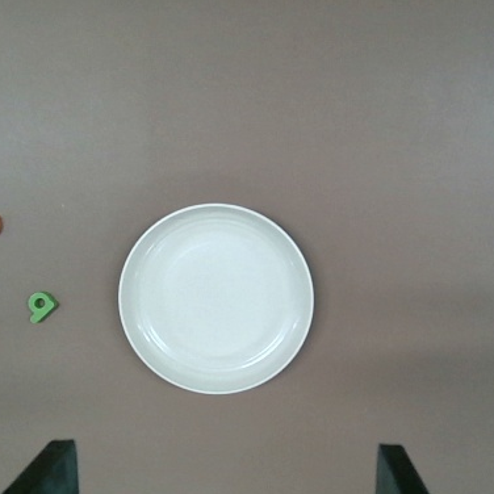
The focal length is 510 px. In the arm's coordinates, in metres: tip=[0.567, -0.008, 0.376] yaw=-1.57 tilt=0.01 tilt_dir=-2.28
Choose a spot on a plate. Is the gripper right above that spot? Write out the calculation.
Plate: at (216, 291)
Spot straight below the gripper: (248, 283)
Offset right in the picture ≈ -0.034 m
Offset up in the picture ≈ -0.008 m
Picture right, in the arm's axes = (cos(yaw), sin(yaw)) = (cos(-1.57), sin(-1.57)) = (0.001, -1.000)
Picture up, in the arm's axes = (-sin(yaw), cos(yaw)) = (1.000, 0.001)
Move = offset right × picture right + offset up × picture up = -0.034 × (0.001, -1.000) + (-0.008) × (1.000, 0.001) = (-0.008, 0.034) m
Goal = tip + move = (0.567, -0.008) + (-0.008, 0.034) = (0.559, 0.026) m
Distance to move = √((-0.008)² + 0.034²) = 0.035 m
Lined up (within 0.02 m)? 0.035 ≥ 0.02, so no
